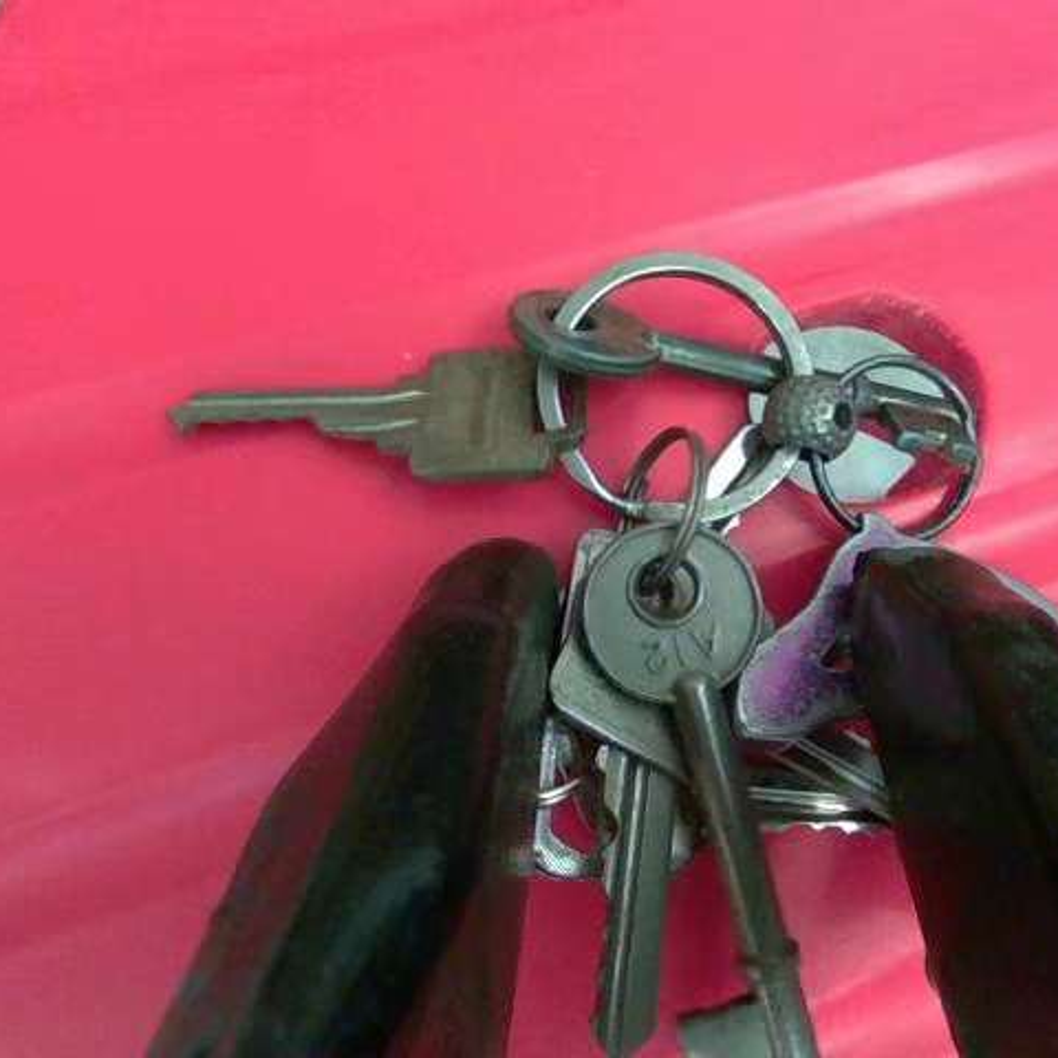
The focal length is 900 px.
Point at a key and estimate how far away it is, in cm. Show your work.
Location: (461, 417)
Opposite edges: (170, 415), (583, 415)
Apparent size = 583 - 170 = 413 px
True size ≈ 4.8 cm
Distance = focal length × true size / apparent size = 900 × 4.8 / 413 = 10.5 cm
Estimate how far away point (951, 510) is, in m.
0.11
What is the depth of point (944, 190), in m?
0.13
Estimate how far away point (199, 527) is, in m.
0.10
